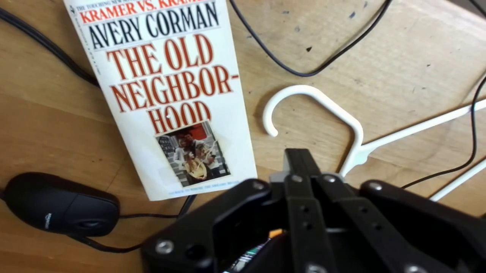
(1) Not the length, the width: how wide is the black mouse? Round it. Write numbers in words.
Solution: Five centimetres
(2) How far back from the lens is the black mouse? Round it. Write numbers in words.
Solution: Twenty-six centimetres
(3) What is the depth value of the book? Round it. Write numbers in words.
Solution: Twenty-two centimetres
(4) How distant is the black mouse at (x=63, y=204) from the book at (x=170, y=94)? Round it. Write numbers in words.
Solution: Sixteen centimetres
